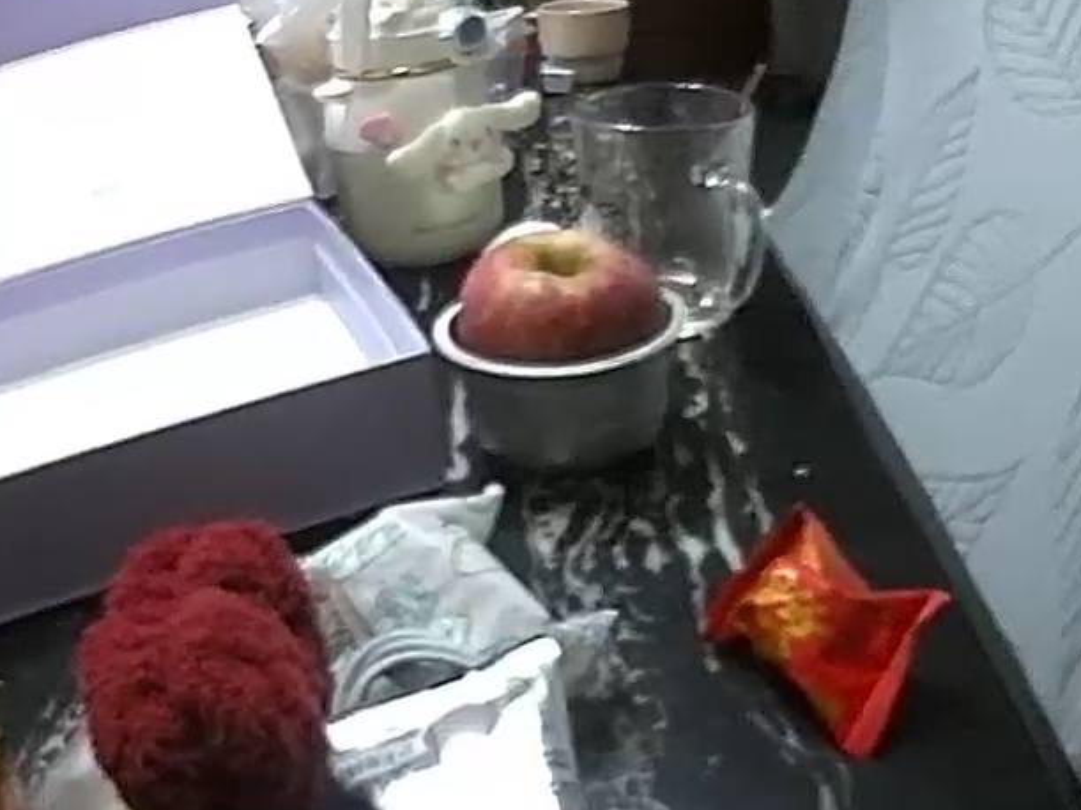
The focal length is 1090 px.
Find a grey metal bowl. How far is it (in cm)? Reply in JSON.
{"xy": [536, 414], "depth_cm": 39.8}
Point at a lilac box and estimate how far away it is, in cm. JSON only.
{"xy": [153, 335], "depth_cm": 56.3}
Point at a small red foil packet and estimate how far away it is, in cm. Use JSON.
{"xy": [802, 605], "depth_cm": 31.2}
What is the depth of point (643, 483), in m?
0.424
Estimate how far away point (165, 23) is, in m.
0.640
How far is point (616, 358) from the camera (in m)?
0.388
